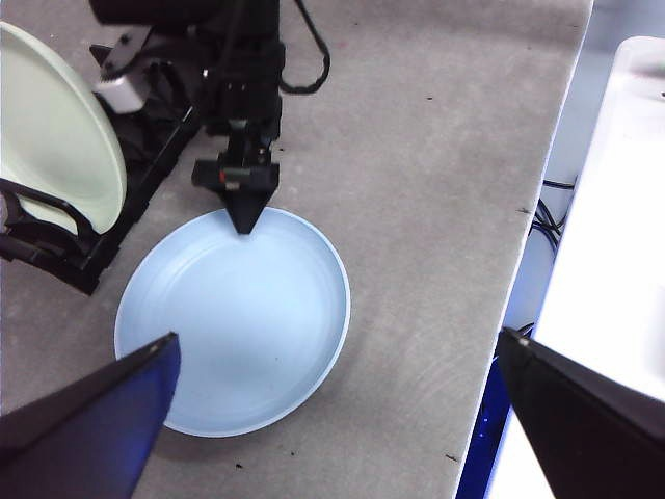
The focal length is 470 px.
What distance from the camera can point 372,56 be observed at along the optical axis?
0.53 metres

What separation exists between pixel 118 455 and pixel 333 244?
340 mm

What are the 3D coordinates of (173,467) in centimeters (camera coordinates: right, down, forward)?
(-13.0, 16.8, 36.8)

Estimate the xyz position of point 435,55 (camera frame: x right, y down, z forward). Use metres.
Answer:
(0.105, -0.214, 0.521)

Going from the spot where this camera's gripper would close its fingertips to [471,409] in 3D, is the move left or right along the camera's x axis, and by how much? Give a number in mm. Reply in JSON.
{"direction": "right", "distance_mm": 99}

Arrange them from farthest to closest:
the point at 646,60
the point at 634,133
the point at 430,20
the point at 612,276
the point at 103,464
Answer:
1. the point at 430,20
2. the point at 646,60
3. the point at 634,133
4. the point at 612,276
5. the point at 103,464

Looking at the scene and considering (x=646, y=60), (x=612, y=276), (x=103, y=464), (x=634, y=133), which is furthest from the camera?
(x=646, y=60)

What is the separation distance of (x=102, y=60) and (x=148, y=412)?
0.50 m

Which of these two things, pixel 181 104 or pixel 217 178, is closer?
pixel 217 178

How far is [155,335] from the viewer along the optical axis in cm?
41.4

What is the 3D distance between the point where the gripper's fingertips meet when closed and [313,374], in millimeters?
250

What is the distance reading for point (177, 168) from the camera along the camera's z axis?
19.72 inches

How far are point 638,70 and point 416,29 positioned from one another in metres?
0.23

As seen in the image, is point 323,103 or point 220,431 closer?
point 220,431

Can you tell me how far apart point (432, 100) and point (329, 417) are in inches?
12.99

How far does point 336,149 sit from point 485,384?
264 millimetres

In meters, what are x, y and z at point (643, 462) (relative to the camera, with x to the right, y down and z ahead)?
(0.051, 0.036, 0.080)

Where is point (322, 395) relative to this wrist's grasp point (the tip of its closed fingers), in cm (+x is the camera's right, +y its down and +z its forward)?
(-1.4, 8.9, 24.4)

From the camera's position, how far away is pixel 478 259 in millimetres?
409

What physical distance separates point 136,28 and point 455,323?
32.5 cm

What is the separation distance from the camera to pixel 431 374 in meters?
0.37

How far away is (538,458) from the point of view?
11.3cm

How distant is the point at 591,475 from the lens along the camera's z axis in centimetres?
9.3

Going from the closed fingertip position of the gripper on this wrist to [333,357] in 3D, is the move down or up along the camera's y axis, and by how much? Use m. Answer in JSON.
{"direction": "down", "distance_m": 0.057}

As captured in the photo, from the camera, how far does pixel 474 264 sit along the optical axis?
1.339 feet

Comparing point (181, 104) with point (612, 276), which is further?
point (181, 104)

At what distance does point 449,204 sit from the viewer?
0.44 meters
